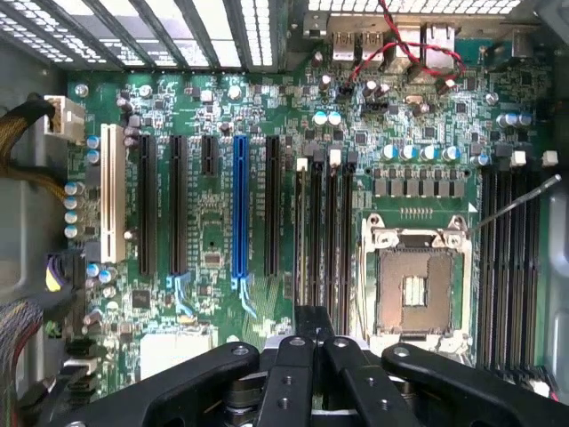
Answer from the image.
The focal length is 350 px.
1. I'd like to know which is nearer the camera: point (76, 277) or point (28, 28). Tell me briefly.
Point (28, 28), by the look of it.
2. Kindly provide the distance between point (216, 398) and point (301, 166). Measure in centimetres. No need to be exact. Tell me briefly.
Best guess: 14 cm.
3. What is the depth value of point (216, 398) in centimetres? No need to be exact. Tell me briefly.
Close to 10 cm.
